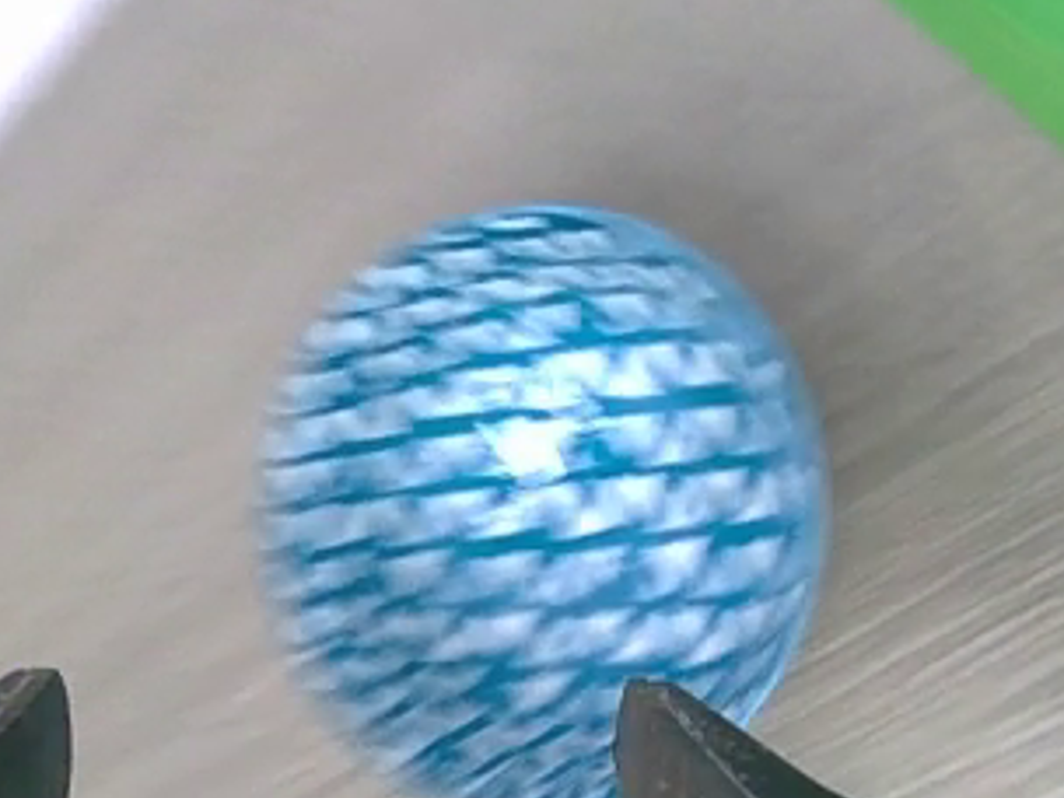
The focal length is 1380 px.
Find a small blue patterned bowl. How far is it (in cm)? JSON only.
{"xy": [547, 446], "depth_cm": 24.2}
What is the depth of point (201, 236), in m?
0.372
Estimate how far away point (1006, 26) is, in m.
0.255
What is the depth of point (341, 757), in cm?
35.5
